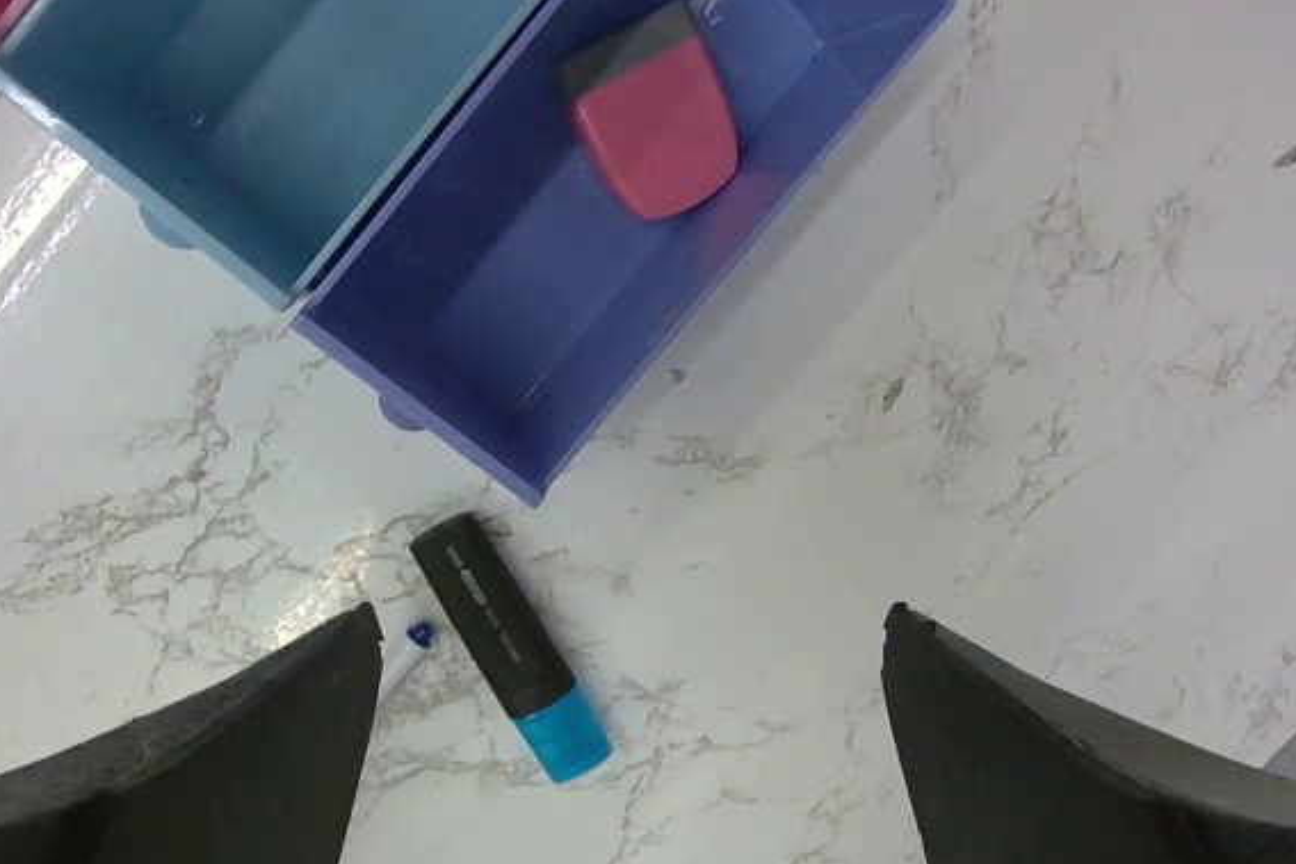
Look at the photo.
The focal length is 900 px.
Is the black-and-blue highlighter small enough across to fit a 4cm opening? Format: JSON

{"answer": true}

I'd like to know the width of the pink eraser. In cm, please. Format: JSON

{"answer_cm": 4.4}

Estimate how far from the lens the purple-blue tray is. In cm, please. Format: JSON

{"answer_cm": 28.4}

